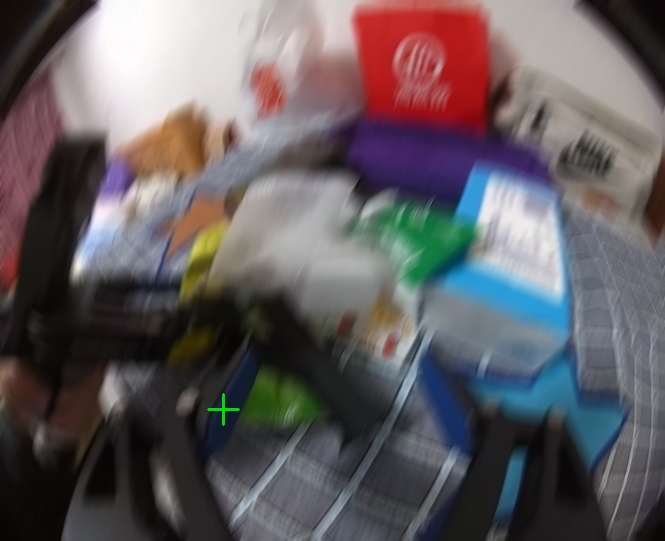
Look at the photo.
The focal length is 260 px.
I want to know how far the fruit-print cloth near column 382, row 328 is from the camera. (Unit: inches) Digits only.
6.5
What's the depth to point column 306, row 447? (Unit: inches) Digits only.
4.9
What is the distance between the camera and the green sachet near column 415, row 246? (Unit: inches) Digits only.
5.4
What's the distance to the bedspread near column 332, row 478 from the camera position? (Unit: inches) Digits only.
4.3
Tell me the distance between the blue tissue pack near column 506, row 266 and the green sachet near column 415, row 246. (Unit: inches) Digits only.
2.1
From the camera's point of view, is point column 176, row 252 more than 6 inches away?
yes
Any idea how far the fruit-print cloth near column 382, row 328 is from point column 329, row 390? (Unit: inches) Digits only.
2.4
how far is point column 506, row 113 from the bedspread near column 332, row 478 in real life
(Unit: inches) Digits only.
20.6
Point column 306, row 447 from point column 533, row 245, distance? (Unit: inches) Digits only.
7.2
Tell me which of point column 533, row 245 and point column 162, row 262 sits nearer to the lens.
point column 533, row 245
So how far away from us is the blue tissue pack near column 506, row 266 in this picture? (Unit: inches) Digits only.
4.6
